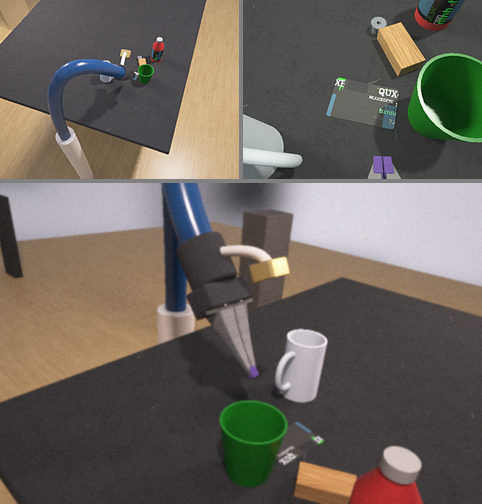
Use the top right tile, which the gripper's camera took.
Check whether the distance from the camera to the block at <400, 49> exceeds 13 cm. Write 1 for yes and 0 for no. 1
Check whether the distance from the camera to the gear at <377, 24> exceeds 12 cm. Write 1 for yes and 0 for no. 1
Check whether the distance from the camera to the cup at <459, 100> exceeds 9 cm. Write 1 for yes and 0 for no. 1
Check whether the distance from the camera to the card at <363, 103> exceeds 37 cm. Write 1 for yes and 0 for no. 0
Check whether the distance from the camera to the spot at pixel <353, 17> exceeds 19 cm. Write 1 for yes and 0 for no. 1
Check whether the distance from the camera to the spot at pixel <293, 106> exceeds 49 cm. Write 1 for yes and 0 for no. 0
